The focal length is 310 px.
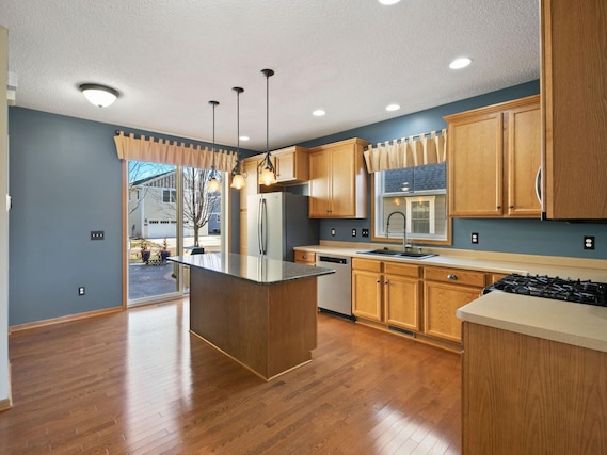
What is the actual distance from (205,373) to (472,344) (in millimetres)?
2125

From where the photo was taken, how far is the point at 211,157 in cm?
510

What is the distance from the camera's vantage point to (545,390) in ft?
3.97

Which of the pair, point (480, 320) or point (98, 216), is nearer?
point (480, 320)

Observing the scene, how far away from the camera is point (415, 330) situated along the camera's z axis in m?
3.33

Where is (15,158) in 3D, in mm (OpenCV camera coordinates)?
(-3399, -817, 3509)

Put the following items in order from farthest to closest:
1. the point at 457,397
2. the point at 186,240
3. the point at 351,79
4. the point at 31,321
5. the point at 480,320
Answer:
the point at 186,240 → the point at 31,321 → the point at 351,79 → the point at 457,397 → the point at 480,320

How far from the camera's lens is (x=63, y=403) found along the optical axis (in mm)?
2146

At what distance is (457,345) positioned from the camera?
10.1 ft

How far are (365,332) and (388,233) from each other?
53.9 inches

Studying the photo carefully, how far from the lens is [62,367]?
2.67 m

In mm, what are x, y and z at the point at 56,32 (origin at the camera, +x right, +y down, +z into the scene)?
(-1788, -1408, 2161)

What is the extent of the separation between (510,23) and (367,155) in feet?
7.04

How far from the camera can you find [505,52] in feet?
8.50

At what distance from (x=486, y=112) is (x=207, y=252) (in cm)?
457

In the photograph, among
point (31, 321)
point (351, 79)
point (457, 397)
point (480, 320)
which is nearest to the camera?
point (480, 320)

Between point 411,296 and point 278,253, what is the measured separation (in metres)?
1.94

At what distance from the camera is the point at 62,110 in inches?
145

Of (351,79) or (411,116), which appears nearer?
(351,79)

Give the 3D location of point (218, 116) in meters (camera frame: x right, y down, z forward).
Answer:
(-1.10, -1.42, 3.94)

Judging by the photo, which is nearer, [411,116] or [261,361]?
[261,361]

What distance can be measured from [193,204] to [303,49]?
3533mm

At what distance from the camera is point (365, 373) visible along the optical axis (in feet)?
8.78
